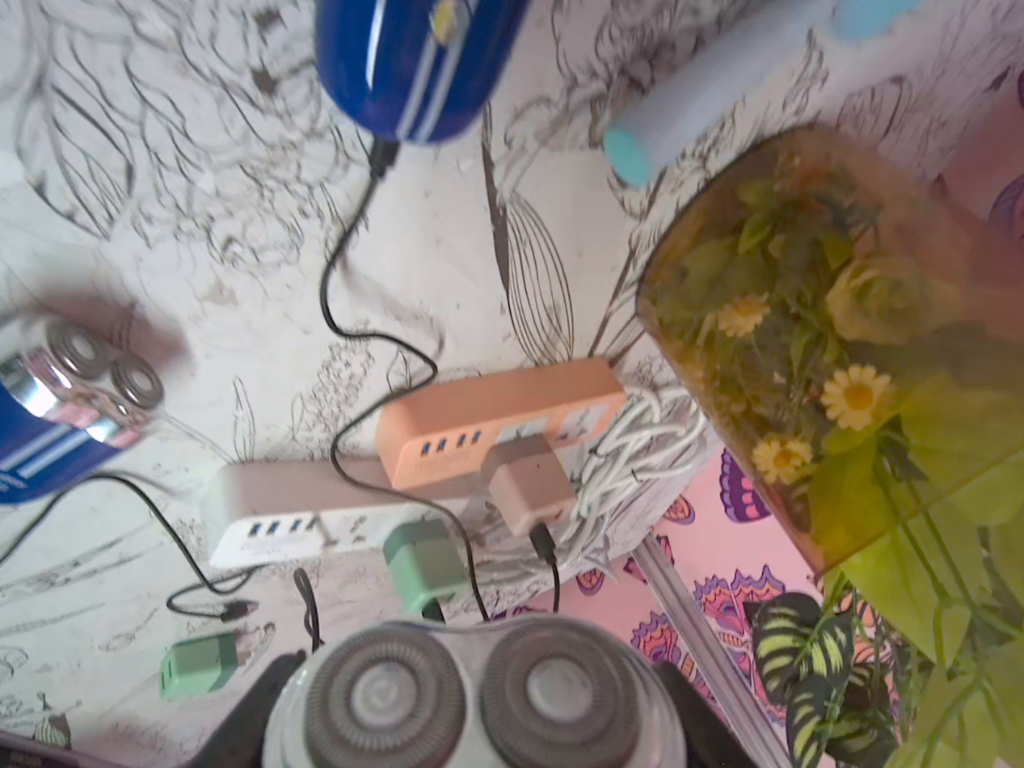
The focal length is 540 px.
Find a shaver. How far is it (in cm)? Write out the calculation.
Location: (474, 744)
Edge pixels: (263, 745), (686, 745)
Size in the image = 686 - 263 = 423 px
True size ~ 5.1 cm
Depth = focal length * true size / size in the image = 540 * 5.1 / 423 = 6.5 cm
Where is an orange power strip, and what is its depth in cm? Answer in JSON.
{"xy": [499, 417], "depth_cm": 30.7}
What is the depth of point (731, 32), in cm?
20.7
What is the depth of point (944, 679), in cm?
19.0
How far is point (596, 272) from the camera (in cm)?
30.0
